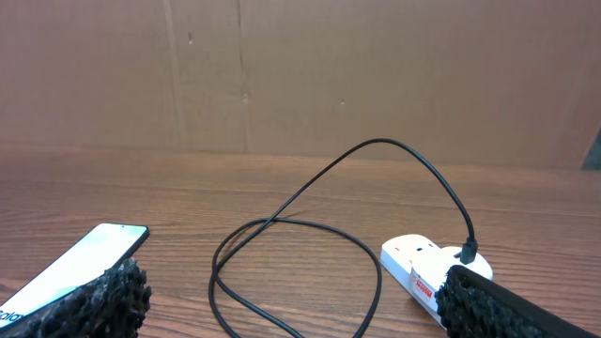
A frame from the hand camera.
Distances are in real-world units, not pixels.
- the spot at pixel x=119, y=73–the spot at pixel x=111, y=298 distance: 26.0 inches
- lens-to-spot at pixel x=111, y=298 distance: 3.0 inches
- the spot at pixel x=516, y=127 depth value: 22.5 inches
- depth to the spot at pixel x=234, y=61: 22.8 inches
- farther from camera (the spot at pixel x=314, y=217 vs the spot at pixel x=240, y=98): the spot at pixel x=240, y=98
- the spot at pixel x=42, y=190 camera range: 19.9 inches
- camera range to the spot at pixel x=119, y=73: 24.1 inches
